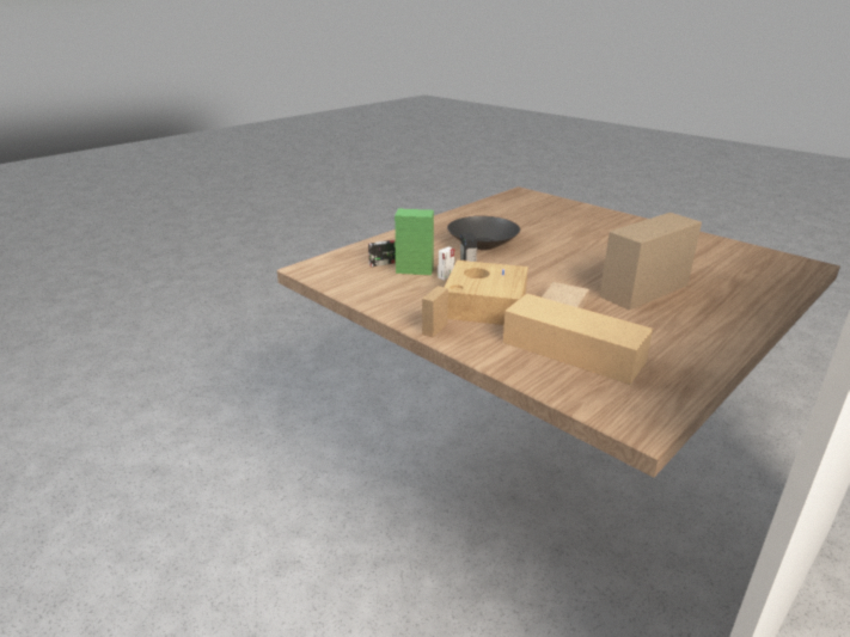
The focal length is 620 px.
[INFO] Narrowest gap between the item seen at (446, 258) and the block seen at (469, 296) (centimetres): 3
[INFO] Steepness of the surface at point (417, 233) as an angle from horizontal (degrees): 90
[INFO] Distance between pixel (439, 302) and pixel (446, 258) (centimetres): 20
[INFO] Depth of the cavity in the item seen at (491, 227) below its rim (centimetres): 3
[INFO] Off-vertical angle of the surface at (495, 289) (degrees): 89
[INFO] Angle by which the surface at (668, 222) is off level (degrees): 0
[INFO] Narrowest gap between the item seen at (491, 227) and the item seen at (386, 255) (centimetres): 11
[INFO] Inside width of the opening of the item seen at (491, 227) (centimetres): 15
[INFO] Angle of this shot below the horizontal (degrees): 28
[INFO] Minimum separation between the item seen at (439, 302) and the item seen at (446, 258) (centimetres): 16
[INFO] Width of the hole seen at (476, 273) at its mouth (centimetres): 4
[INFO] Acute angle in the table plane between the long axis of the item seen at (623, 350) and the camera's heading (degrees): 55
